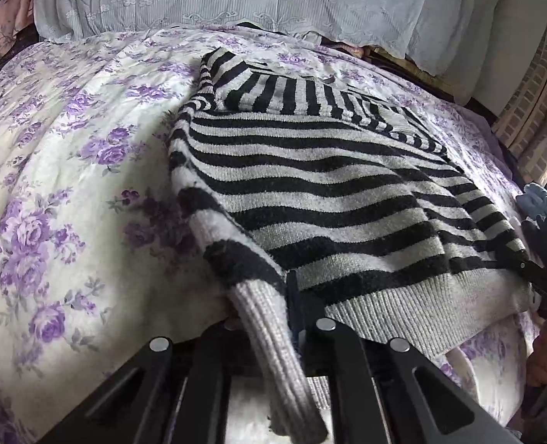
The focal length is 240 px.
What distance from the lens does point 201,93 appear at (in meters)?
0.207

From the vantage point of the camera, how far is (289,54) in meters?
0.481

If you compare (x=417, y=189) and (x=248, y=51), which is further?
(x=248, y=51)

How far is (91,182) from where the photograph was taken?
0.364 ft

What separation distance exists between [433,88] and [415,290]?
0.978 metres

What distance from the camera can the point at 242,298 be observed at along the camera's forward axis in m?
0.077

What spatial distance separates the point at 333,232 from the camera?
14.7cm

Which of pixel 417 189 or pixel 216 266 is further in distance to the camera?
pixel 417 189

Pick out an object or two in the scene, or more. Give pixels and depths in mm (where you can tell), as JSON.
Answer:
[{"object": "striped sweater", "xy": [319, 182], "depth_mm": 179}, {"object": "white lace cloth", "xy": [242, 2]}, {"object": "bedspread", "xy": [69, 159]}]

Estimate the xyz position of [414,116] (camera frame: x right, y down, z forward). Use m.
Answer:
(0.272, -0.204, 0.367)

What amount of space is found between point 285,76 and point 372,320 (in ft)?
1.106

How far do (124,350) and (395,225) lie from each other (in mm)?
175

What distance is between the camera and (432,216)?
0.174m

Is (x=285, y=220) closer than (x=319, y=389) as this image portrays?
No

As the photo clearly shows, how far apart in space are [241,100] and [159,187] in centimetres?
14.0

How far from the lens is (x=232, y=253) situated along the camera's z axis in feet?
0.282

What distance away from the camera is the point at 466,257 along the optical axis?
0.153 metres

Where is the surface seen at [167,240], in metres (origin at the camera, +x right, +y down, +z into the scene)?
(-0.053, 0.009, 0.112)
